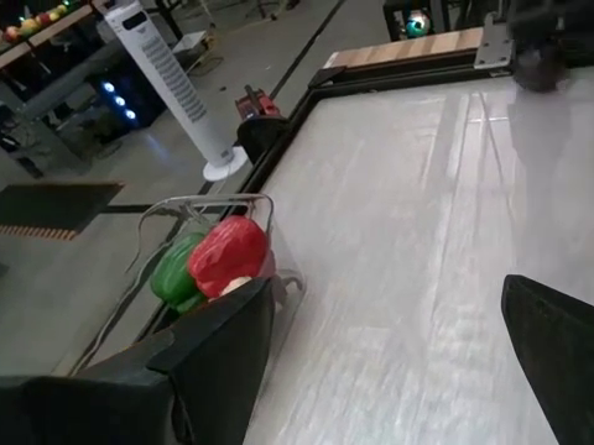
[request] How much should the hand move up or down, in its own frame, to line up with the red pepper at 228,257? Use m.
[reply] 0.097 m down.
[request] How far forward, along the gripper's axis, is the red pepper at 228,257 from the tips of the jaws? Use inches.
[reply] 9.3 in.
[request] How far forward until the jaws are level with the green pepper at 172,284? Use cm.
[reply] 25.7 cm.
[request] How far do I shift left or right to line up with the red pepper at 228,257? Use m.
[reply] 0.124 m left.
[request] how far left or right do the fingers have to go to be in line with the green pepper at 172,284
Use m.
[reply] 0.189 m left.
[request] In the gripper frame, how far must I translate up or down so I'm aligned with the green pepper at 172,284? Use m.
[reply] 0.136 m down.
